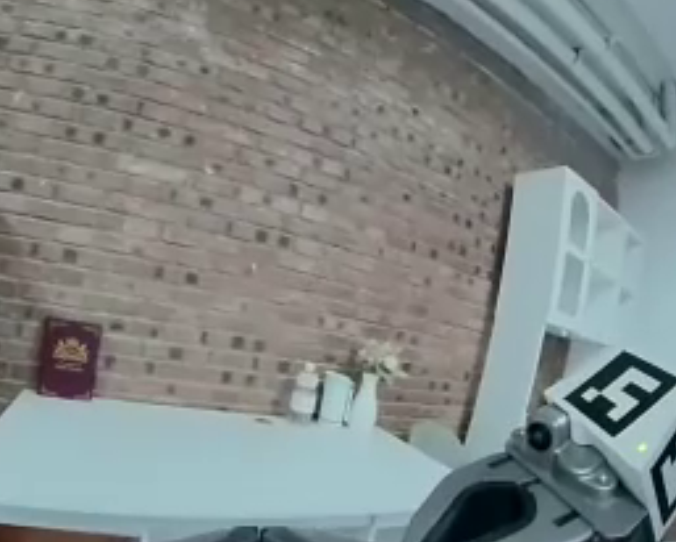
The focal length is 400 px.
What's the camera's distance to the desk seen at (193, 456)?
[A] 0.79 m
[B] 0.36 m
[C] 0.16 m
[A]

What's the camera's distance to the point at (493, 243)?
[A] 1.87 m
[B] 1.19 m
[A]

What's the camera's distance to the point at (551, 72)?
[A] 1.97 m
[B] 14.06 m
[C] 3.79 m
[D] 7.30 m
[A]

